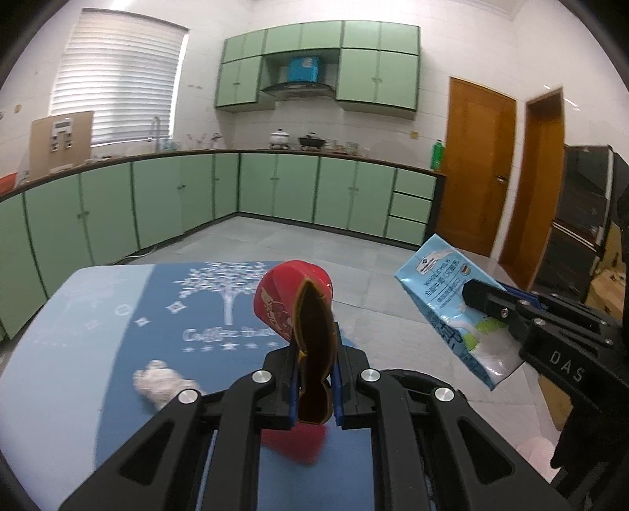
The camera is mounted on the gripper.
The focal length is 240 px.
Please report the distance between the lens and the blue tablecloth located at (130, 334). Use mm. Maybe 263mm.
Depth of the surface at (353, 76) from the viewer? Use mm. Close to 1743mm.
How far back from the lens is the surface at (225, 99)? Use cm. The surface at (225, 99) sits about 220.8cm away.
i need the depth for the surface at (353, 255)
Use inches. Maybe 74.8in.
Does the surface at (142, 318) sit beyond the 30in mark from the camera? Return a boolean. false
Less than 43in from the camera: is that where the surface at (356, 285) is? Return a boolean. false
